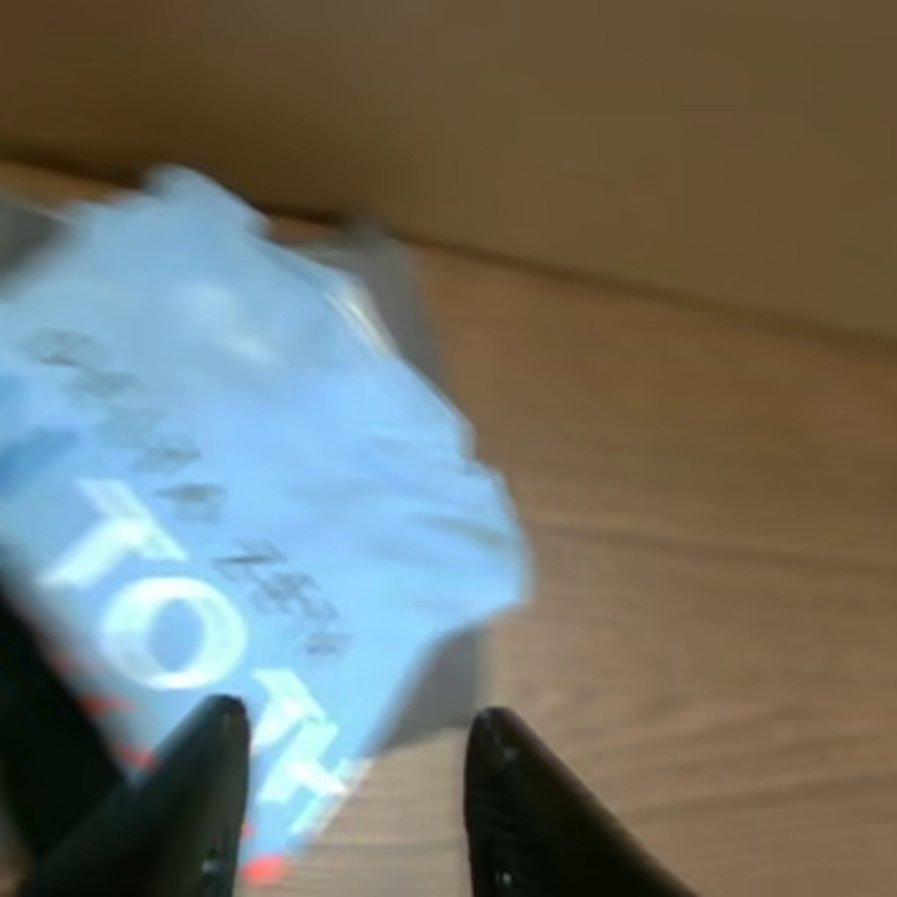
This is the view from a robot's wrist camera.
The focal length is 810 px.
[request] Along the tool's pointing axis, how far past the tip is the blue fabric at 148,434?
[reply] 164 mm.
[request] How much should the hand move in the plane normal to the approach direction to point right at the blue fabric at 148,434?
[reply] 69 mm to the left, 37 mm down.
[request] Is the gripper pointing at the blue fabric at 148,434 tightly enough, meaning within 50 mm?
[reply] No
